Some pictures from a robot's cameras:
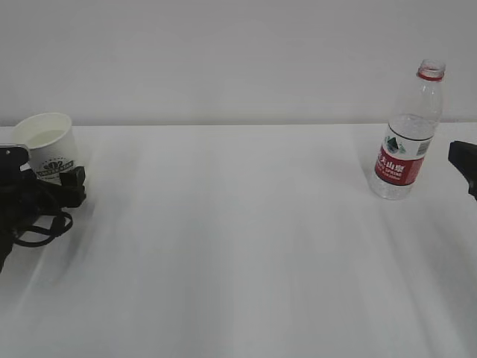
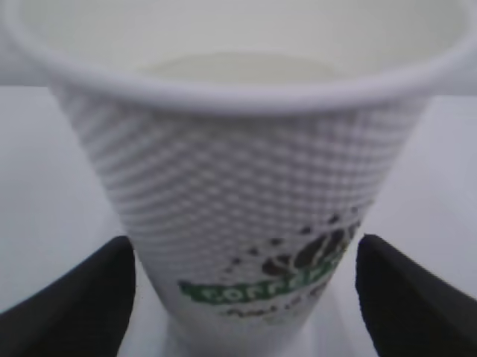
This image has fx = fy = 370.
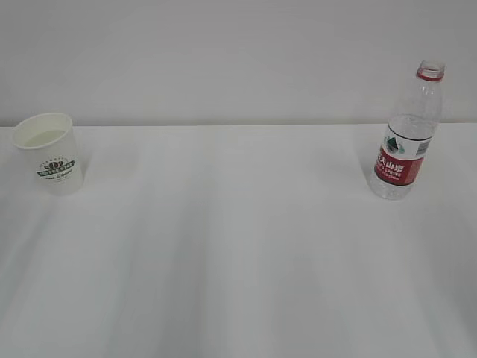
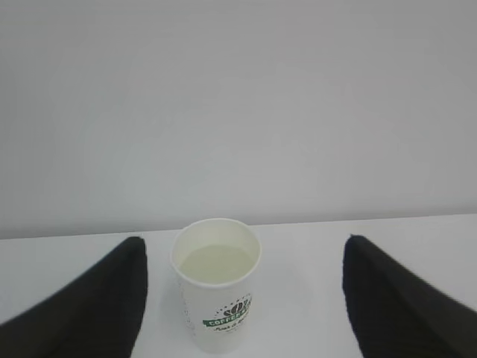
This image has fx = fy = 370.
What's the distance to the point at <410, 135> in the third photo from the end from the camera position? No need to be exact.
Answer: 10 inches
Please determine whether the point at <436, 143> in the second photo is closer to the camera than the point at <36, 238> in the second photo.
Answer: no
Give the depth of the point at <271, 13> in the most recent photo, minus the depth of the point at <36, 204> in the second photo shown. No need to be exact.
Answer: 8 inches
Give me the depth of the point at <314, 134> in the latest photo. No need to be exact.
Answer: 20 inches
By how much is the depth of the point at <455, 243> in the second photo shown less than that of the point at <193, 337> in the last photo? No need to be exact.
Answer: 8 inches
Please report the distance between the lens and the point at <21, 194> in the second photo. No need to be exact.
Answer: 8 inches
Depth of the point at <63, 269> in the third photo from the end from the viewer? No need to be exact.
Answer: 6 inches
